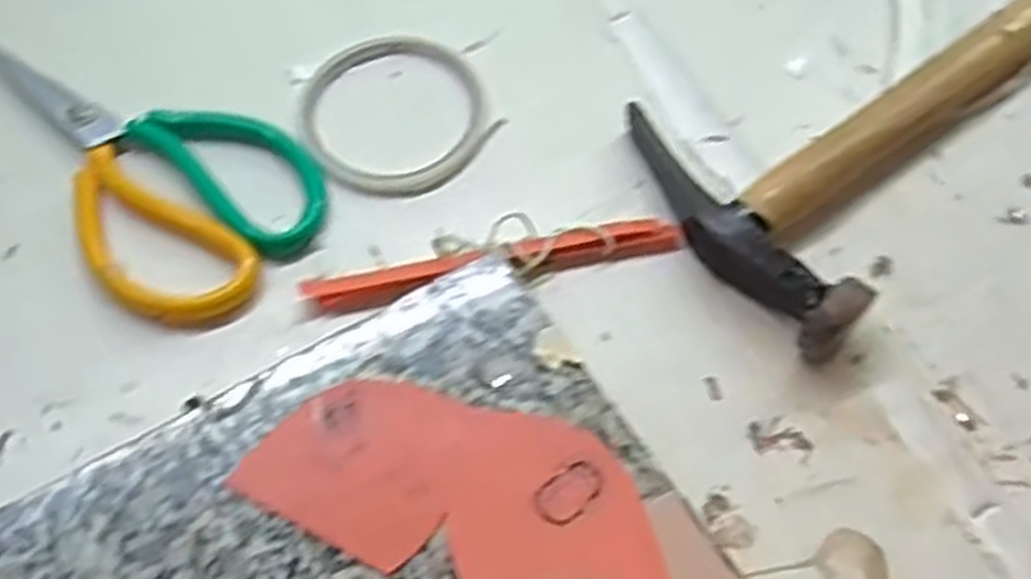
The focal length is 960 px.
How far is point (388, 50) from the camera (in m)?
0.44
